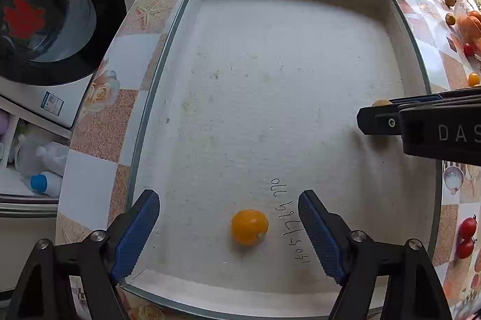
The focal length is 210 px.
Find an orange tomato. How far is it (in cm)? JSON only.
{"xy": [249, 227], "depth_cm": 11.2}
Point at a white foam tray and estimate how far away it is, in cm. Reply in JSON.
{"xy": [281, 78], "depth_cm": 15.4}
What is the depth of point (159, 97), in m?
0.134
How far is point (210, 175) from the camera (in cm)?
14.0
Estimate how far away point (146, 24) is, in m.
0.190
